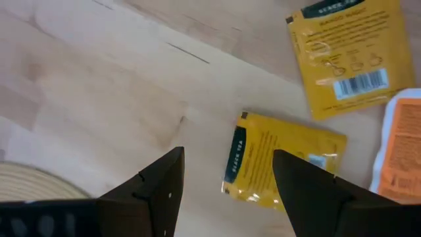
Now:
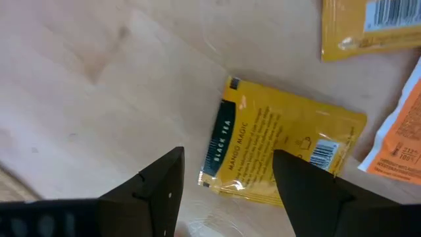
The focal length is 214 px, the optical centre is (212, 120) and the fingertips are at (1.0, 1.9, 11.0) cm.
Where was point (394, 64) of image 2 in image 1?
[370, 115]
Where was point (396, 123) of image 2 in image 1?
[386, 159]
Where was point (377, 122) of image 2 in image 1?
[371, 159]
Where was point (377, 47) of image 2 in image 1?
[350, 107]
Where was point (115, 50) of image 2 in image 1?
[177, 130]
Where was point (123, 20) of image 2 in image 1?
[182, 112]
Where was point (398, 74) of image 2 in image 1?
[374, 122]
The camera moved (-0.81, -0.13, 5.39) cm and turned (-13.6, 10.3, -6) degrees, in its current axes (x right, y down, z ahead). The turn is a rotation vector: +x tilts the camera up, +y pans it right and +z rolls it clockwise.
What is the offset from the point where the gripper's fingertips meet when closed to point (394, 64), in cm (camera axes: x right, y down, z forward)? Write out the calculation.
Match in image 1: (370, 115)
Lens distortion: small
Without the rotation = (370, 115) rotated by (13.6, -10.3, 6) degrees = (322, 80)
Parallax in x = 322 − 394 = -72 px
Pixels from centre = 322 − 212 = 110 px
Depth = (focal length × move right − pixels from centre × move ahead) / parallax = (214 × (-0.81) − 110 × 5.39) / (-72) = (-173.34 − 592.9) / (-72) = -766.24 / (-72) = 10.6 cm
Right of the camera = (x − centre x) × depth / focal length = (394 − 212) × 10.6 / 214 = 9.0 cm
Down from the camera = (y − centre y) × depth / focal length = (64 − 120) × 10.6 / 214 = -2.8 cm
From the fingertips = (right, down, depth) − fingertips = (9.0, -2.8, 10.6) − (1.0, 1.9, 11.0) = (8.0, -4.7, -0.4) cm
Between the fingers? no
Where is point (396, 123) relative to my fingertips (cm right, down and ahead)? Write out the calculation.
Match in image 1: (386, 159)
Lens distortion: small
Without the rotation = (386, 159) rotated by (13.6, -10.3, 6) degrees = (325, 120)
Parallax in x = 325 − 396 = -71 px
Pixels from centre = 325 − 212 = 113 px
Depth = (focal length × move right − pixels from centre × move ahead) / parallax = (214 × (-0.81) − 113 × 5.39) / (-71) = (-173.34 − 609.07) / (-71) = -782.41 / (-71) = 11.0 cm
Right of the camera = (x − centre x) × depth / focal length = (396 − 212) × 11.0 / 214 = 9.5 cm
Down from the camera = (y − centre y) × depth / focal length = (123 − 120) × 11.0 / 214 = 0.2 cm
From the fingertips = (right, down, depth) − fingertips = (9.5, 0.2, 11.0) − (1.0, 1.9, 11.0) = (8.5, -1.7, 0.0) cm
Between the fingers? no
